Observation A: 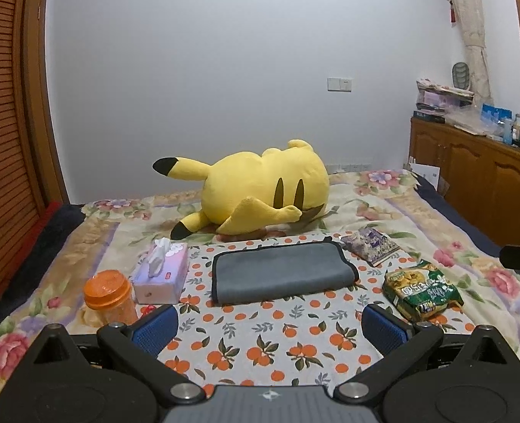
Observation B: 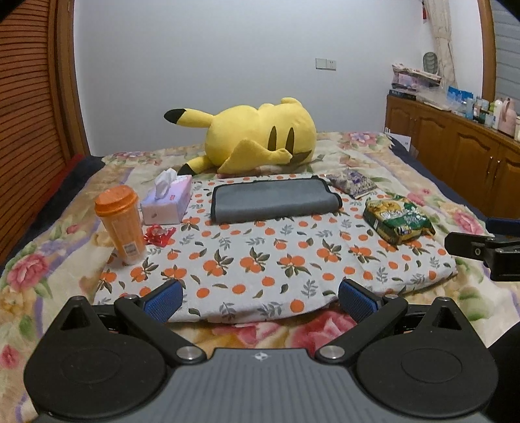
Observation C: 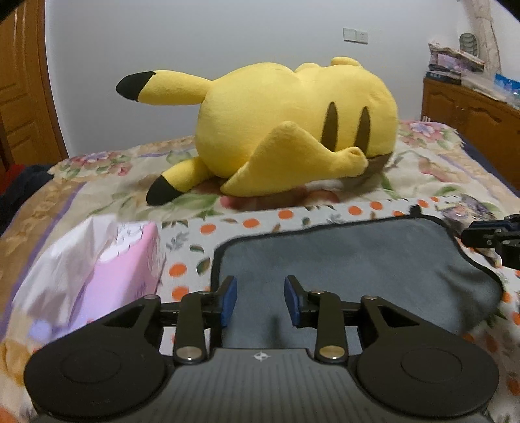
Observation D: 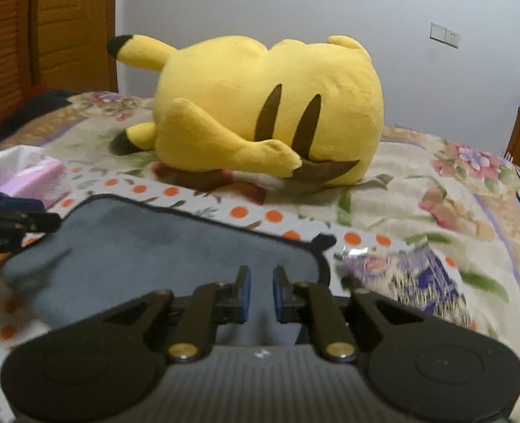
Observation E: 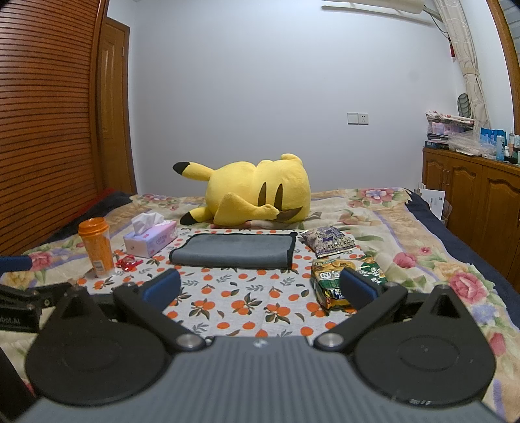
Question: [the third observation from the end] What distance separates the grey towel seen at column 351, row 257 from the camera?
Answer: Approximately 24.6 centimeters.

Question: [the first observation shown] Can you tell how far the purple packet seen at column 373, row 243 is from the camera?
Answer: Approximately 66.4 centimeters.

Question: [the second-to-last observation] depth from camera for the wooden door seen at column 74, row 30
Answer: Approximately 100.4 centimeters.

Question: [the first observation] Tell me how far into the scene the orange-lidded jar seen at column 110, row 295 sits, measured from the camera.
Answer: Approximately 36.6 centimeters.

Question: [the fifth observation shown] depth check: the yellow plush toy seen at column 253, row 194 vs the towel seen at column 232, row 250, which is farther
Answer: The yellow plush toy.

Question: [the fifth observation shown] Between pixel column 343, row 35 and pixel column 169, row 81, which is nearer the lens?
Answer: Pixel column 343, row 35.

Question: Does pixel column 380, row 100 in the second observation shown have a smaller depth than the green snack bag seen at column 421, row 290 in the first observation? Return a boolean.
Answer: False

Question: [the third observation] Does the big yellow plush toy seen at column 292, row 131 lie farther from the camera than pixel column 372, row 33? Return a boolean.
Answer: False

